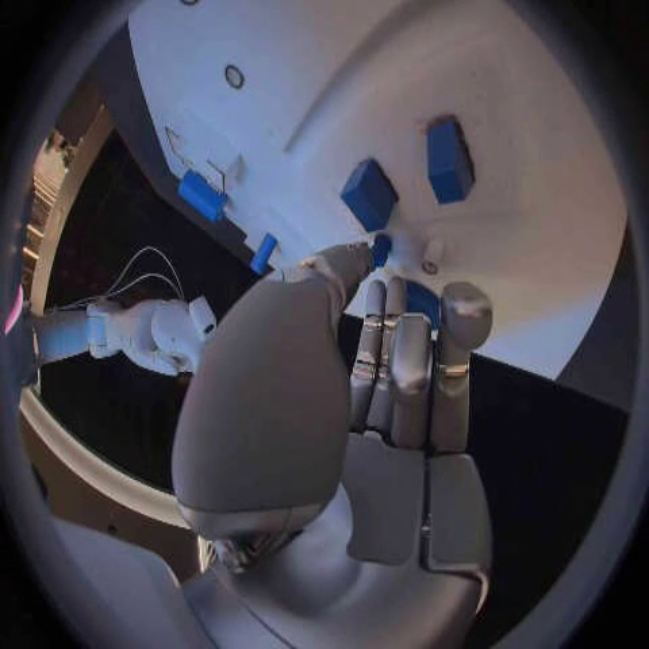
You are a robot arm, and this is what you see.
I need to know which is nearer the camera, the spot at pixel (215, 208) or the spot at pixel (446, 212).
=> The spot at pixel (446, 212).
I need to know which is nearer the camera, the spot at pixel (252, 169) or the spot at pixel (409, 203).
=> The spot at pixel (409, 203).
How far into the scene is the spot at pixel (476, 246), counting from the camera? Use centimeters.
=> 6.8 centimeters.
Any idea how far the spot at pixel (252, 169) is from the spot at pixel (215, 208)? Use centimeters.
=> 9.6 centimeters.
